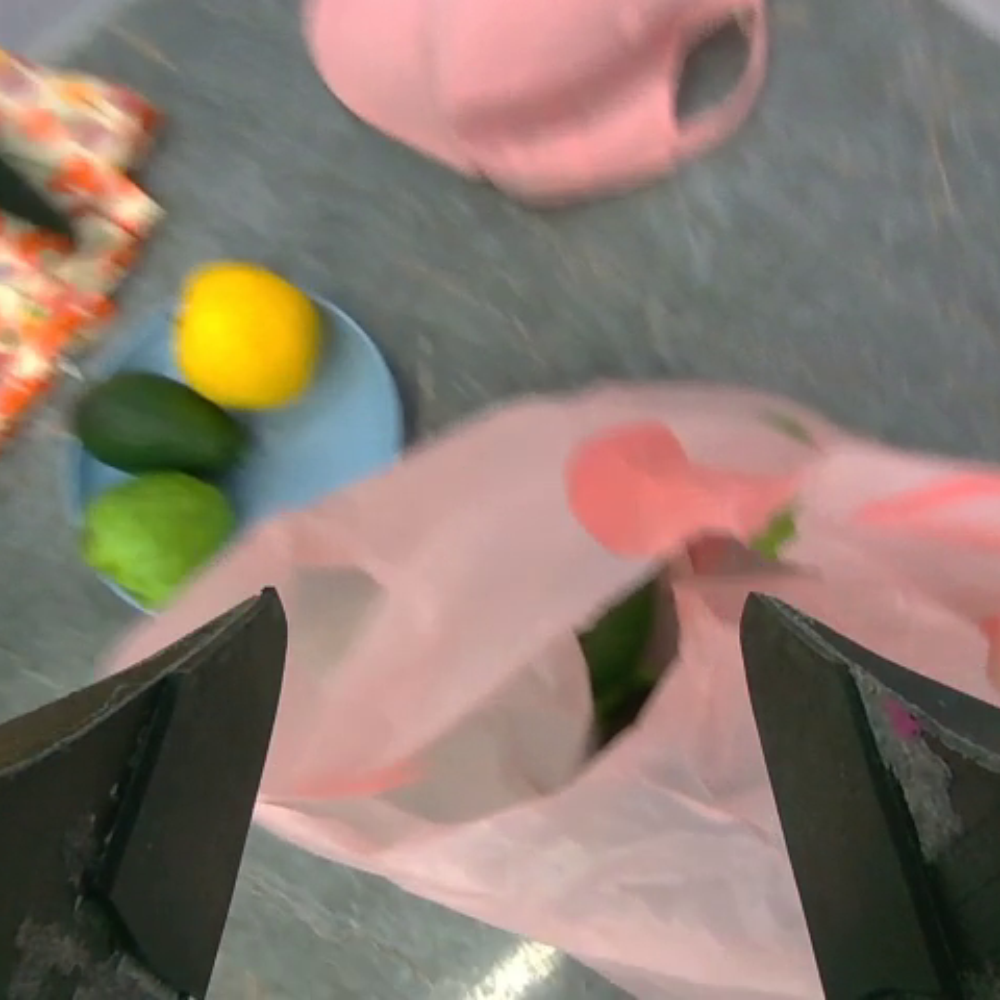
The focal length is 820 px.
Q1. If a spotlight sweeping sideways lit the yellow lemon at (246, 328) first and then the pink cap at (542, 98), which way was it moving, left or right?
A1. Right.

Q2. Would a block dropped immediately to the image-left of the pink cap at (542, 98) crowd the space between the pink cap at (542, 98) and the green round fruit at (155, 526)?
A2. Yes.

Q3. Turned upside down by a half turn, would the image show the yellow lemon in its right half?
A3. Yes.

